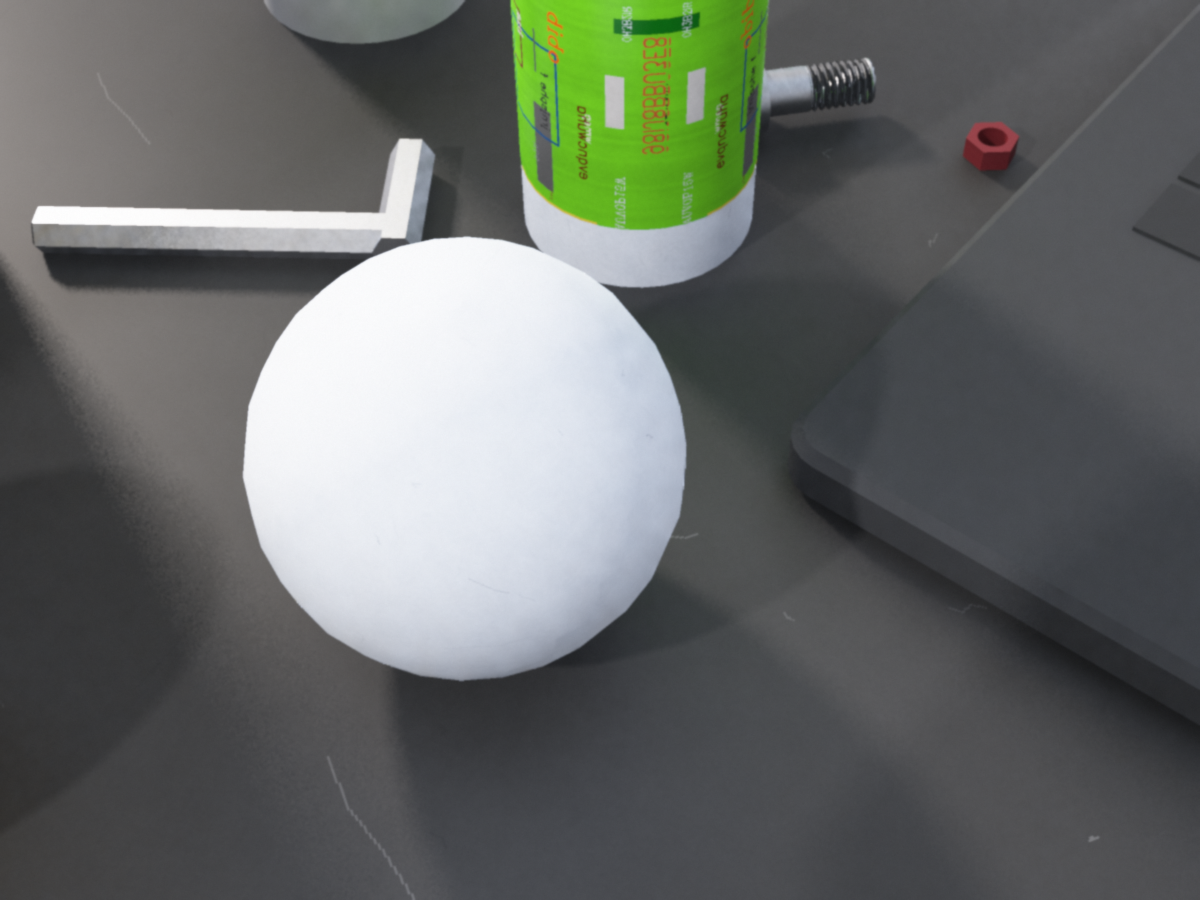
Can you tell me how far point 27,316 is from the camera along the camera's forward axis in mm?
322

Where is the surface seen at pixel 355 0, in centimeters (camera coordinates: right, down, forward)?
(-5.4, -10.0, 36.9)

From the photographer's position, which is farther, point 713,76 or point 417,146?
point 417,146

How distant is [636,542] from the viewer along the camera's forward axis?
235mm

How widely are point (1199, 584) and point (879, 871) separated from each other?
7.0 cm

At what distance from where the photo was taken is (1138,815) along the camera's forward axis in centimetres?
25.0

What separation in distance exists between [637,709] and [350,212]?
0.132 metres

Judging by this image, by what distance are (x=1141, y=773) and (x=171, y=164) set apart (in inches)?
8.94

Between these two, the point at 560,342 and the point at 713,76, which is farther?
the point at 713,76

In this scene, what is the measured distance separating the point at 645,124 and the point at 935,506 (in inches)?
3.33

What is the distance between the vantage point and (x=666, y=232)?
31.5 cm

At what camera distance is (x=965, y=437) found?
0.283m

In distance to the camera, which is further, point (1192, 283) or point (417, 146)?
point (417, 146)

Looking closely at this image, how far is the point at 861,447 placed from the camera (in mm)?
282

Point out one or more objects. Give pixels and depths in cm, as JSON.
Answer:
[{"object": "nut", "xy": [990, 146], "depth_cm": 34.4}, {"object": "hex key", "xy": [251, 225], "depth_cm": 32.6}]

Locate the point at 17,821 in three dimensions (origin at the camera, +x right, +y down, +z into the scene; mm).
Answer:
(-88, 56, 252)

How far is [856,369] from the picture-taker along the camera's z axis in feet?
0.964

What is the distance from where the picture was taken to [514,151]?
13.88 inches
